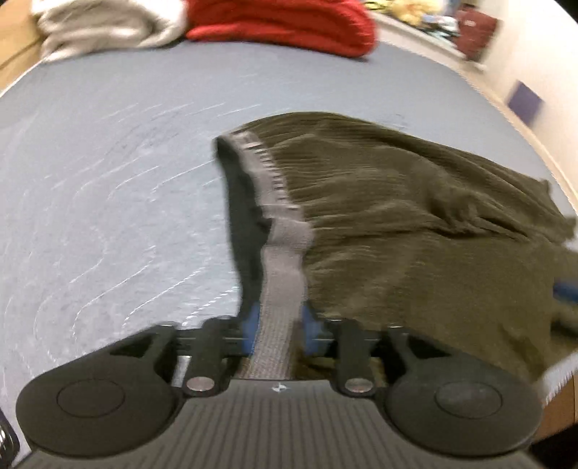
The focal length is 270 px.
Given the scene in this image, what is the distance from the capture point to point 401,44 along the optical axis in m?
1.040

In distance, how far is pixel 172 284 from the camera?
9.15 inches

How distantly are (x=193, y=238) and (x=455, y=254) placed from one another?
30.8 cm

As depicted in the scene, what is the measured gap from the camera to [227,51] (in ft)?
1.873

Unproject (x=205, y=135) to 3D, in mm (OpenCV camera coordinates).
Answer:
(-108, -153, 355)

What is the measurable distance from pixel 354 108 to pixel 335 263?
1.247 ft

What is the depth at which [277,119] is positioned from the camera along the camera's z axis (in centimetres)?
33.1

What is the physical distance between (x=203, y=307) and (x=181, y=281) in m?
0.033

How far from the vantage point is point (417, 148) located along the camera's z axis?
0.368 metres

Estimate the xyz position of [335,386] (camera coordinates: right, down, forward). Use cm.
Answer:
(1.4, 3.7, 6.2)

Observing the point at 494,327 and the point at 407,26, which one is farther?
the point at 407,26

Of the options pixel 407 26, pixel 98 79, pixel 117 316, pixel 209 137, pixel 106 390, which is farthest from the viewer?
pixel 407 26

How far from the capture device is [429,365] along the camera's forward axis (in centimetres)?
6.2

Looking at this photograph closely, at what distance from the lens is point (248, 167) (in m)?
0.274

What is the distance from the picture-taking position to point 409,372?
0.199 ft

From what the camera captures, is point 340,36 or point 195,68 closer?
point 195,68

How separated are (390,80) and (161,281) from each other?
777mm

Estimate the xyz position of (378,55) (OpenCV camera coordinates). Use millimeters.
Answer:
(376, -718, 804)

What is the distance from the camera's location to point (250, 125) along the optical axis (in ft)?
1.054

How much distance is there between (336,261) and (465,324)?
0.558 feet

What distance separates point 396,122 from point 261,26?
1.604 ft

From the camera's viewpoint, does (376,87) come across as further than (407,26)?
No

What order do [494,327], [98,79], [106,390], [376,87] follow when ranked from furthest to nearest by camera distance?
[376,87] > [98,79] > [494,327] > [106,390]
